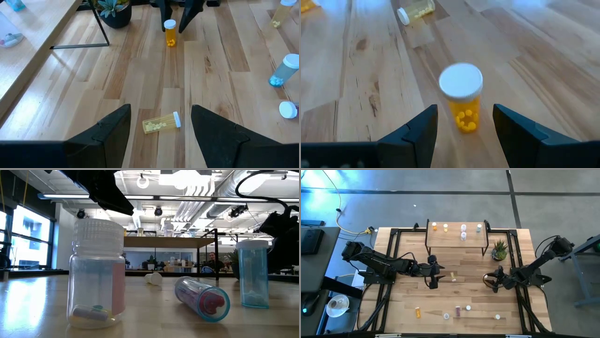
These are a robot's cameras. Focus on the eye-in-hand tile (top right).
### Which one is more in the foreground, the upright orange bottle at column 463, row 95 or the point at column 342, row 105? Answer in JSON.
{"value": "upright orange bottle at column 463, row 95"}

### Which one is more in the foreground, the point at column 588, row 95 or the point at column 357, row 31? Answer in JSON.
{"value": "point at column 588, row 95"}

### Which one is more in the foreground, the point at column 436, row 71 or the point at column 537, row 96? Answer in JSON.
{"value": "point at column 537, row 96"}

